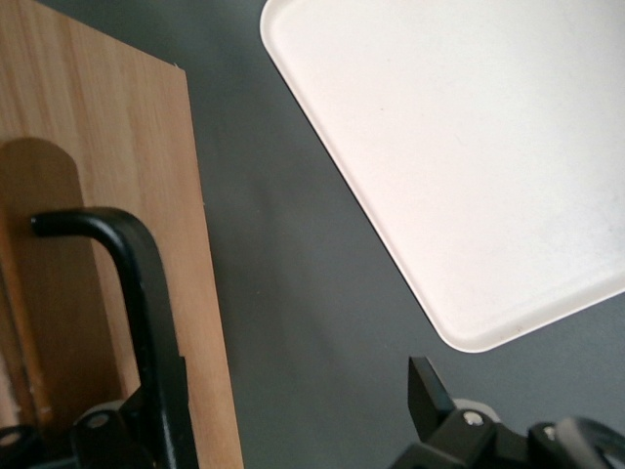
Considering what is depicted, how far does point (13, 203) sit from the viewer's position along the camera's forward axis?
114mm

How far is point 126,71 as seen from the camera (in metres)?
0.17

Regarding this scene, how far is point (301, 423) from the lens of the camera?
0.43 meters

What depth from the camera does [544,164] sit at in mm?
326

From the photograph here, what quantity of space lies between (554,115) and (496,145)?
1.98 inches

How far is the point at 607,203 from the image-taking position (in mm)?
322

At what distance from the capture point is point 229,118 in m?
0.37

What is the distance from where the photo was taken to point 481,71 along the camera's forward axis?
1.050 feet

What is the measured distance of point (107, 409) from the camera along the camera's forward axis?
105mm

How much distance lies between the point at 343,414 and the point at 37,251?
1.237 feet

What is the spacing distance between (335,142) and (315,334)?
20.1cm

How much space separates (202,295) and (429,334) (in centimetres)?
25.9

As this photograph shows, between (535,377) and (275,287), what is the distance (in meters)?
0.28

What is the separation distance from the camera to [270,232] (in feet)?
1.27

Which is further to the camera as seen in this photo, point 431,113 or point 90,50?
point 431,113

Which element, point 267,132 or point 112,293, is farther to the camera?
point 267,132

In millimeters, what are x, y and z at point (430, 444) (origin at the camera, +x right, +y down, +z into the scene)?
(26, 49, 87)

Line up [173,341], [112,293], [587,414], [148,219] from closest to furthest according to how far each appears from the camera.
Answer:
[173,341], [112,293], [148,219], [587,414]

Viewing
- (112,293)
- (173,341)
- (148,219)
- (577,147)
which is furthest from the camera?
(577,147)

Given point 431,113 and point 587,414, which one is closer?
point 431,113

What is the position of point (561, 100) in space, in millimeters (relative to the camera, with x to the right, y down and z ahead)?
(205, -113, 313)

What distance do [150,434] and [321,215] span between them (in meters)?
0.28

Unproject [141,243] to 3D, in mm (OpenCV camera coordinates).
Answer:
(-53, 3, 114)
